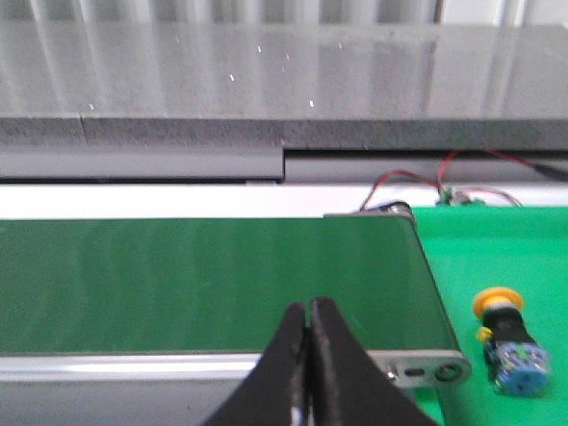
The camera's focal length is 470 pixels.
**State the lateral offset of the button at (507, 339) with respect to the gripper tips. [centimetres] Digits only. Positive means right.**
13.8

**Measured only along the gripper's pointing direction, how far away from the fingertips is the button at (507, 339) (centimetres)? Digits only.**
18.5

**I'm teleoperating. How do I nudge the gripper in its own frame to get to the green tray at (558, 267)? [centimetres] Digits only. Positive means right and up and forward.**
[23.5, -14.1, 30.8]

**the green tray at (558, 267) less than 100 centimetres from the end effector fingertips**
yes

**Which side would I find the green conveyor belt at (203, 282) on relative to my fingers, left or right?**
left

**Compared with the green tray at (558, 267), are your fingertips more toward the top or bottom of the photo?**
bottom

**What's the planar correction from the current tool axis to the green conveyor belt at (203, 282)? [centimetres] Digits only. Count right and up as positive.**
[-7.5, -9.4]

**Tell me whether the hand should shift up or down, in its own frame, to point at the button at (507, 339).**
down

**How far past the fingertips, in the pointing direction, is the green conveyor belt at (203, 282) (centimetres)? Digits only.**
19.5

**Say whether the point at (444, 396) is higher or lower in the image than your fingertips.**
lower

